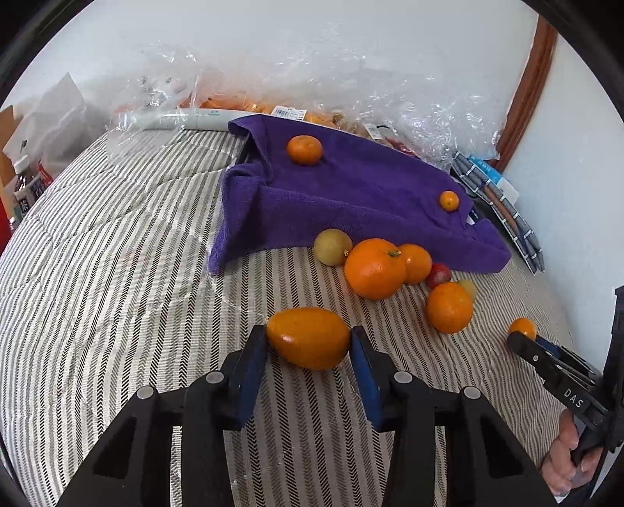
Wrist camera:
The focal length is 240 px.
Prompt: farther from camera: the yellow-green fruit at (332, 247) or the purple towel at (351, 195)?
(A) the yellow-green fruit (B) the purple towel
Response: B

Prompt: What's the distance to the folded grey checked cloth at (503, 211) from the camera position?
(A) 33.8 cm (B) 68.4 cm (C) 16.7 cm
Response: A

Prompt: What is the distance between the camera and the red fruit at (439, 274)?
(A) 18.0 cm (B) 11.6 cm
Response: A

